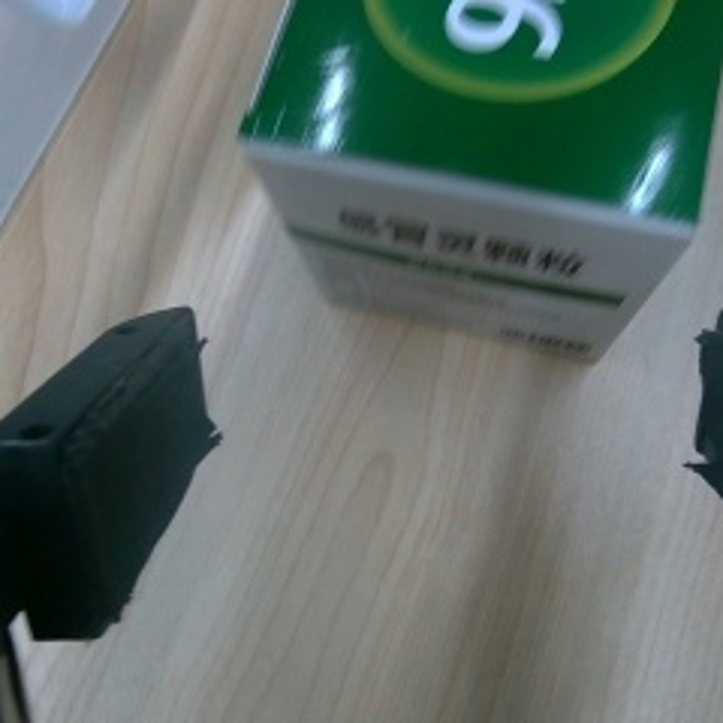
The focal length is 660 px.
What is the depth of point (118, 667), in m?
0.16
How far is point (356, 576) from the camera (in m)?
0.16
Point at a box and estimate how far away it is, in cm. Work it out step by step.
Pixel: (495, 149)
Edge pixels: (260, 177), (703, 177)
Apparent size = 703 − 260 = 443 px
Physical size ≈ 7.4 cm
Distance from the camera = focal length × physical size ÷ apparent size = 660 × 7.4 ÷ 443 = 11.0 cm
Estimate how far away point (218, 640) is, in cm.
16.0
